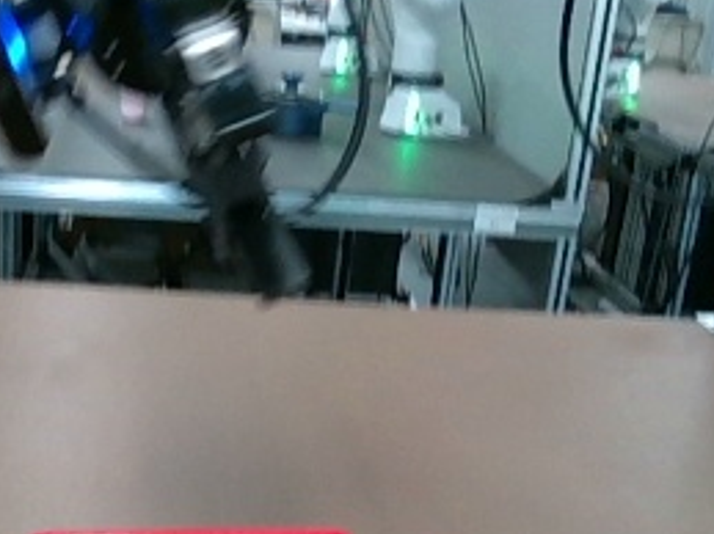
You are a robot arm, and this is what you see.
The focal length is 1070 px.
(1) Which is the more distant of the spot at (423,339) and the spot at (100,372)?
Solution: the spot at (423,339)
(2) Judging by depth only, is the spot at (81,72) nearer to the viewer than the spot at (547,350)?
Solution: yes
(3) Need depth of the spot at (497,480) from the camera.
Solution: 1000 mm
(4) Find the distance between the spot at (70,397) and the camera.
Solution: 1051 mm
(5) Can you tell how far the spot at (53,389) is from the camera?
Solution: 1068 mm
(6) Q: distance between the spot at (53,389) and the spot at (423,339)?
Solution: 463 mm
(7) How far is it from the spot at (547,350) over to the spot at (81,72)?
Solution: 926 mm
